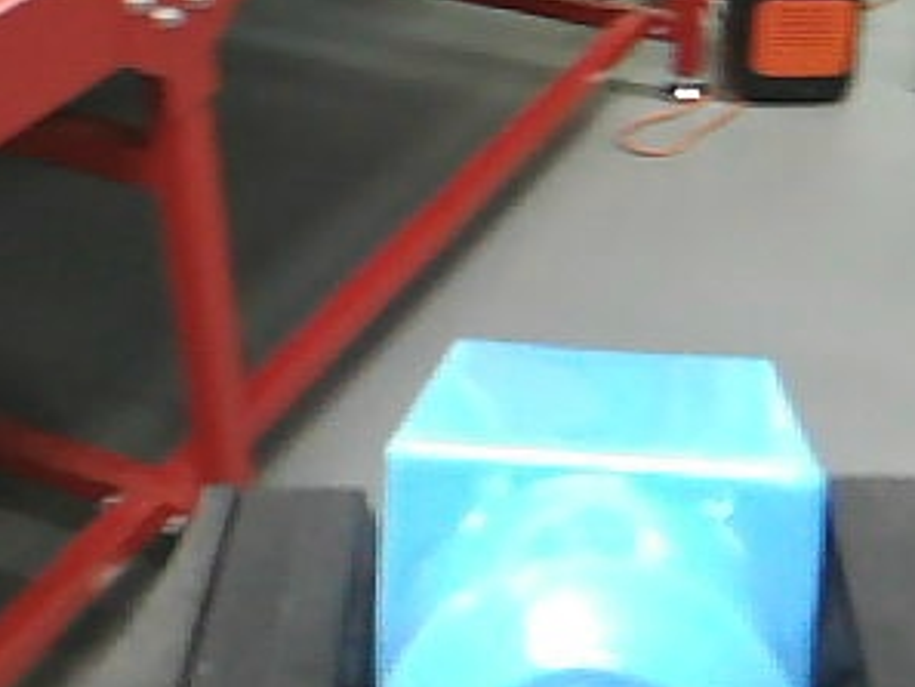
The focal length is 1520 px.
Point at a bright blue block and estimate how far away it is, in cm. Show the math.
Pixel: (602, 537)
Opposite edges: (380, 625), (811, 648)
Size in the image = sqrt((811 - 380)**2 + (648 - 625)**2) = 432 px
True size ~ 2.8 cm
Depth = focal length * true size / size in the image = 1520 * 2.8 / 432 = 9.9 cm
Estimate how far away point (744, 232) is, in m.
2.26
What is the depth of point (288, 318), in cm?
207.1
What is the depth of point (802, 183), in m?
2.38
